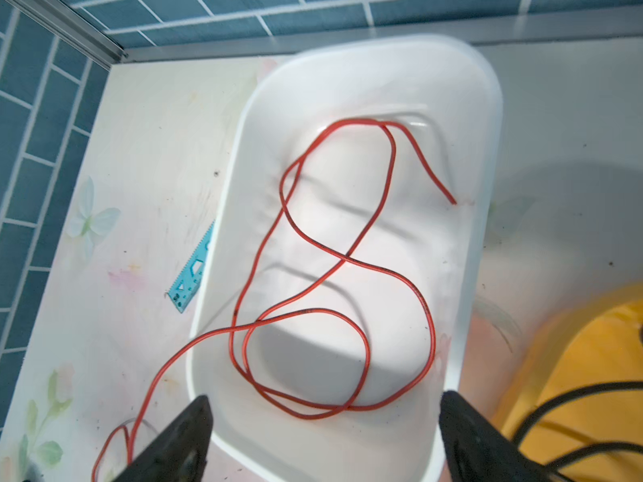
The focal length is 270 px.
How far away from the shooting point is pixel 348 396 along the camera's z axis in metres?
0.199

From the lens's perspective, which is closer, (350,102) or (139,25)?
(350,102)

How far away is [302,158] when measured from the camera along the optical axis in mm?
248

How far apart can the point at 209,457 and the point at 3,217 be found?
17.24 inches

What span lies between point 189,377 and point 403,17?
0.325 metres

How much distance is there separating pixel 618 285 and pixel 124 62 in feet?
2.060

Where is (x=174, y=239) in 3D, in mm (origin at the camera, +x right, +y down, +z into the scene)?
(-165, -1, 305)

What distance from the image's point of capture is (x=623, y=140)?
6.47 inches

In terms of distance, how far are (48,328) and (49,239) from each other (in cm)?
14.3

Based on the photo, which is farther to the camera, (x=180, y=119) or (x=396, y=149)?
(x=180, y=119)

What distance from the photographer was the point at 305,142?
0.251 meters

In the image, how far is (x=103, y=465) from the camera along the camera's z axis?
11.48 inches

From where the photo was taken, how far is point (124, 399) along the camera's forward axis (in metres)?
0.295

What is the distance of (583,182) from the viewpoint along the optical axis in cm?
16.8

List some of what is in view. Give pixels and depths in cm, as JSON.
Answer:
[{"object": "smooth white plastic tub", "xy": [490, 125], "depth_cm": 13.9}]

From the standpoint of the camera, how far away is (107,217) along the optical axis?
36.3 cm

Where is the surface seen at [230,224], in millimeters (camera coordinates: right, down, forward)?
(-68, -11, 206)

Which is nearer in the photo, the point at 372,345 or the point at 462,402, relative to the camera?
the point at 462,402
